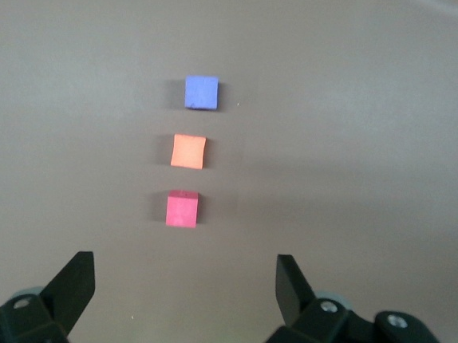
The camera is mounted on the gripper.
[INFO] end effector to the orange block at (189, 147) axial: 437 mm
[INFO] Image-frame vertical shift to point the jaws at the orange block at (189, 147): Up
